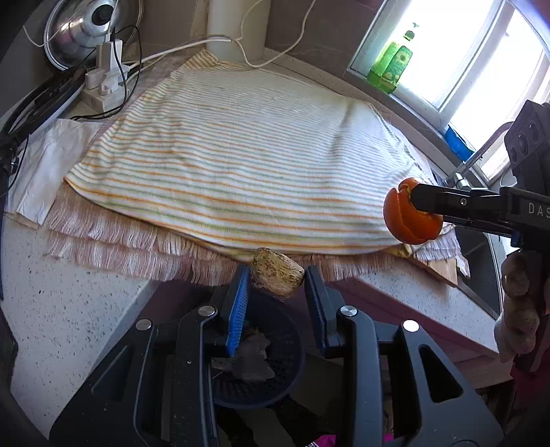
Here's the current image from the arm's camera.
Seen from the camera, the spot at pixel (116, 169) lies at a depth of 17.0cm.
The spot at pixel (338, 163) has a depth from the camera of 27.6cm.
The vector from the spot at pixel (151, 202) to the spot at pixel (361, 319) has a length of 18.3cm.
The image puts the spot at pixel (278, 87) at a depth of 41.1cm.
The depth of the spot at pixel (361, 319) is 6.9cm.
The distance between the lens and the spot at pixel (380, 325) is 7.0cm.
Between the spot at pixel (116, 169) and the spot at pixel (278, 87), the distance is 38.1cm.
